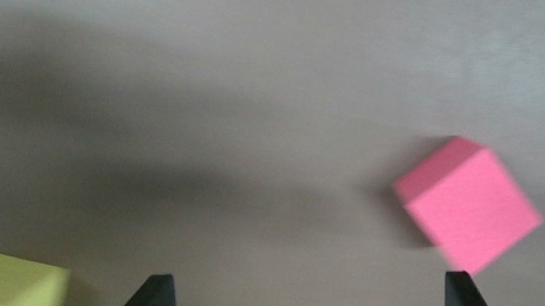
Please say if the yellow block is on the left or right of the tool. left
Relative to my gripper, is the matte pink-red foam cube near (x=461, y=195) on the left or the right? right
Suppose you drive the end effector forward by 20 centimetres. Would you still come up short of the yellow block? no
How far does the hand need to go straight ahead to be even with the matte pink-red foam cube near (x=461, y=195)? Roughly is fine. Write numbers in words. eleven centimetres
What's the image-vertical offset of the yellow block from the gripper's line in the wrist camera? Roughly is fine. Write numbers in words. down seven centimetres
